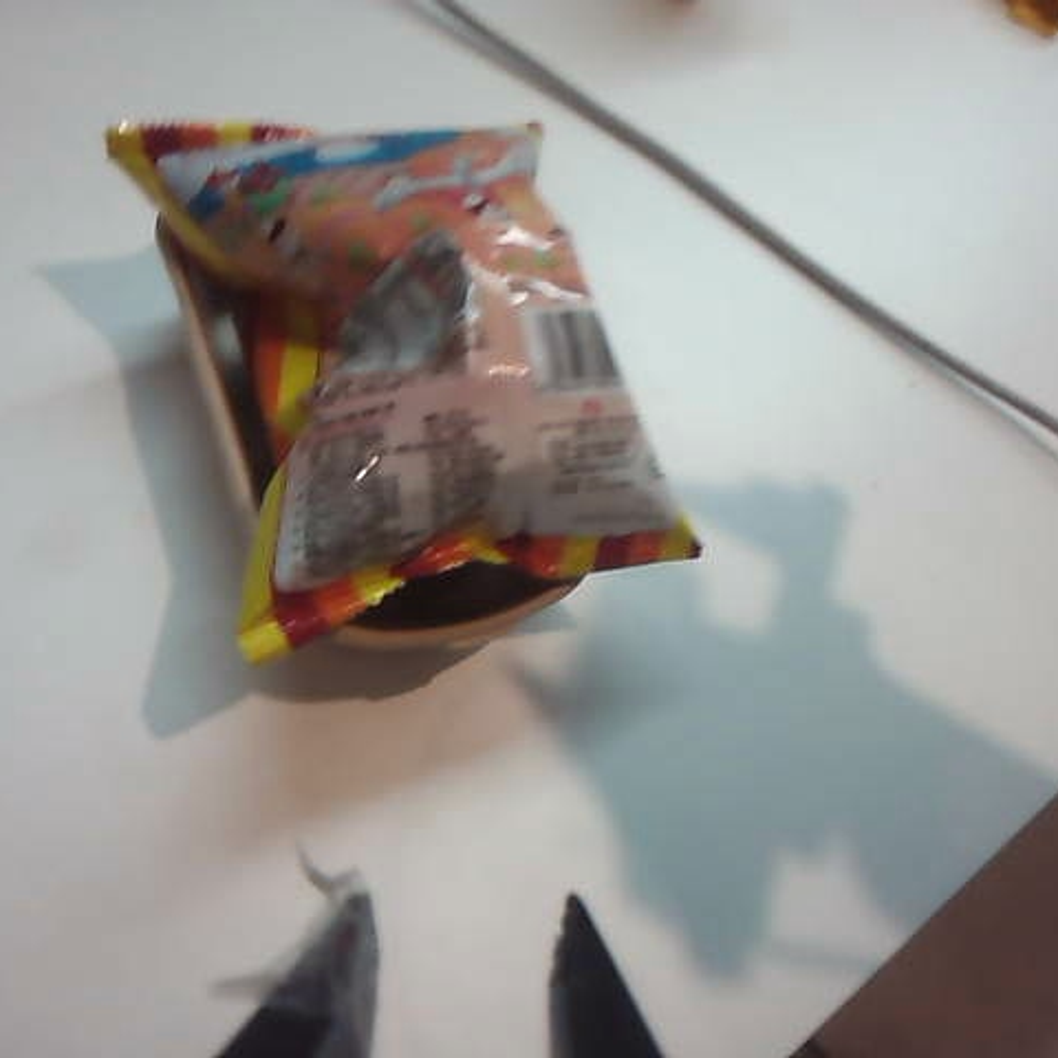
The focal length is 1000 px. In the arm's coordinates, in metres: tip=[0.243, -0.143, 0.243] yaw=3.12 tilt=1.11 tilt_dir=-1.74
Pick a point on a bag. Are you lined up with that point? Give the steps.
Bag: pixel (455, 397)
Spot straight below the gripper: below the picture
Gap right in the picture ≈ 0.009 m
Gap up in the picture ≈ 0.152 m
Picture right, in the arm's axes = (cos(yaw), sin(yaw)) = (cos(3.12), sin(3.12)) = (-1.000, 0.022)
Picture up, in the arm's axes = (-sin(yaw), cos(yaw)) = (-0.022, -1.000)
Move = gap right · picture right + gap up · picture up = 0.009 · (-1.000, 0.022) + 0.152 · (-0.022, -1.000) = (-0.012, -0.152) m
Target = tip + move = (0.243, -0.143) + (-0.012, -0.152) = (0.231, -0.295) m
Length of the move = √((-0.012)² + (-0.152)²) = 0.152 m
Lined up (within 0.02 m)? 0.152 ≥ 0.02, so no
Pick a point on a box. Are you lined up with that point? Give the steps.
Box: pixel (203, 353)
Spot straight below the gripper: below the picture
Gap right in the picture ≈ -0.062 m
Gap up in the picture ≈ 0.194 m
Picture right, in the arm's axes = (cos(yaw), sin(yaw)) = (cos(3.12), sin(3.12)) = (-1.000, 0.022)
Picture up, in the arm's axes = (-sin(yaw), cos(yaw)) = (-0.022, -1.000)
Move = gap right · picture right + gap up · picture up = -0.062 · (-1.000, 0.022) + 0.194 · (-0.022, -1.000) = (0.058, -0.195) m
Target = tip + move = (0.243, -0.143) + (0.058, -0.195) = (0.301, -0.338) m
Length of the move = √(0.058² + (-0.195)²) = 0.203 m
Lined up (within 0.02 m)? 0.203 ≥ 0.02, so no
